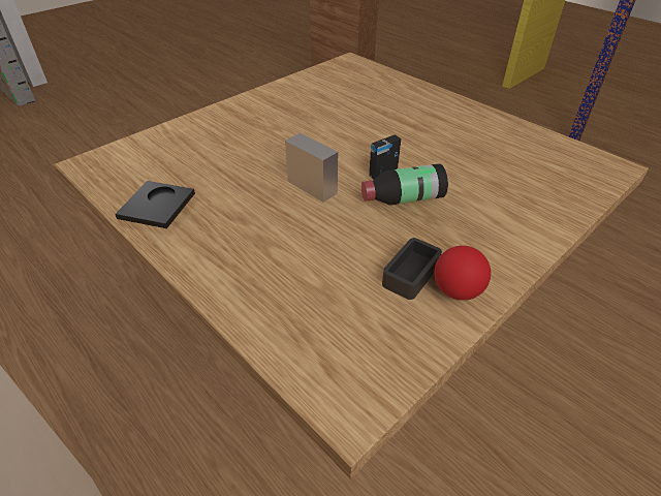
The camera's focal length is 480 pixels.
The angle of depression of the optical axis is 43°.
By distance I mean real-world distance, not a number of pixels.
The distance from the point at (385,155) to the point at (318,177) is 4.8 inches.
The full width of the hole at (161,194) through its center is 1.6 inches.
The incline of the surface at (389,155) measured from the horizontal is 90°.
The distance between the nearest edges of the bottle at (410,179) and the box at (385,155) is 1.3 inches.
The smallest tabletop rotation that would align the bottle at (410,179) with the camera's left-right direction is 13°.
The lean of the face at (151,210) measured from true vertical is 90°.
